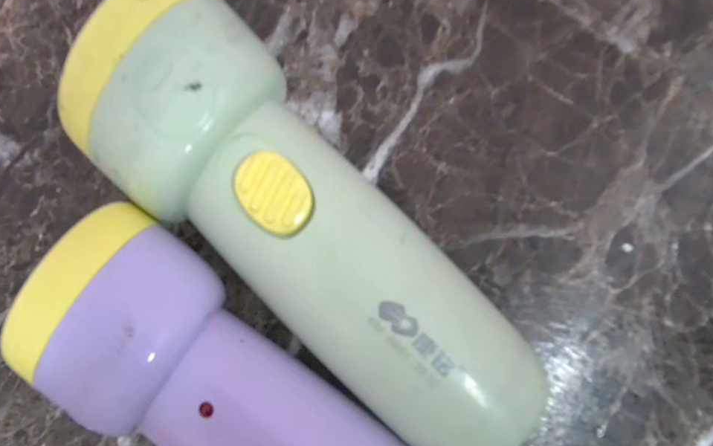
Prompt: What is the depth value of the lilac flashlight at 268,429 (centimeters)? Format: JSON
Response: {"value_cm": 9.9}

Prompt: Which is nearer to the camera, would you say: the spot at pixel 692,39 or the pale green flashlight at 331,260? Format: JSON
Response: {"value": "pale green flashlight at 331,260"}

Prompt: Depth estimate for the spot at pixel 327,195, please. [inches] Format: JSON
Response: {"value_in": 4.2}

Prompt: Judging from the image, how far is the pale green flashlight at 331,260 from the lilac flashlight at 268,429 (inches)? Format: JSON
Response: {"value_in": 1.4}

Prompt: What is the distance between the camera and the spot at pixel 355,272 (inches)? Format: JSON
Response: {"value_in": 4.1}

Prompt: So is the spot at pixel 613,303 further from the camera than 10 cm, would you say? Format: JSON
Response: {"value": true}

